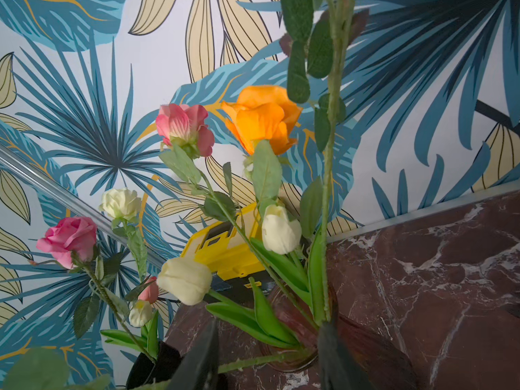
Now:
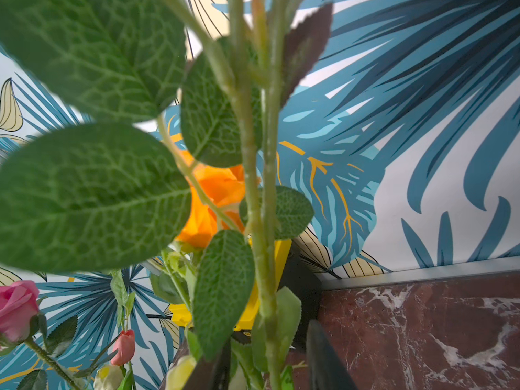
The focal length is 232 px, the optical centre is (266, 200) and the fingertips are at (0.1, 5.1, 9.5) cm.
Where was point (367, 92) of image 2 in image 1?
[351, 76]
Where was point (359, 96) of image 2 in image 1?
[345, 78]
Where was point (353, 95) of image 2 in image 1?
[340, 77]
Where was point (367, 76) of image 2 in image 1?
[351, 63]
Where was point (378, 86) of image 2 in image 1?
[358, 71]
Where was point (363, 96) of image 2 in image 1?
[347, 79]
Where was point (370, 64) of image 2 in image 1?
[353, 55]
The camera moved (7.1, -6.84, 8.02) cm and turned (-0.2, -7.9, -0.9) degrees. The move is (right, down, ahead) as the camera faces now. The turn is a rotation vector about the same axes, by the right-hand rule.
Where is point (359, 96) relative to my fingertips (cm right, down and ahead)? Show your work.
Match in image 1: (345, 78)
Lens distortion: small
Without the rotation = (345, 78) rotated by (0.2, 7.9, 0.9) degrees = (385, 71)
Shift in x = 385 - 359 = 26 px
Pixels from centre = 385 - 266 = 119 px
Depth = (focal length × move right - pixels from centre × move ahead) / shift = (232 × 7.1 - 119 × 8.02) / 26 = (1647.2 - 954.38) / 26 = 692.82 / 26 = 26.6 cm
Right of the camera ≈ 10.6 cm
Down from the camera ≈ -11.1 cm
From the fingertips = (right, down, depth) - fingertips = (10.6, -11.1, 26.6) - (0.1, 5.1, 9.5) = (10.5, -16.2, 17.1) cm
Would the fingertips close on that exact spot? no
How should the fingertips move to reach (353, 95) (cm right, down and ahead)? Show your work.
Match in image 1: (340, 77)
Lens distortion: small
Without the rotation = (340, 77) rotated by (0.2, 7.9, 0.9) degrees = (379, 70)
Shift in x = 379 - 353 = 26 px
Pixels from centre = 379 - 266 = 113 px
Depth = (focal length × move right - pixels from centre × move ahead) / shift = (232 × 7.1 - 113 × 8.02) / 26 = (1647.2 - 906.26) / 26 = 740.94 / 26 = 28.5 cm
Right of the camera ≈ 10.7 cm
Down from the camera ≈ -12.1 cm
From the fingertips = (right, down, depth) - fingertips = (10.7, -12.1, 28.5) - (0.1, 5.1, 9.5) = (10.6, -17.2, 19.0) cm
Would the fingertips close on that exact spot? no
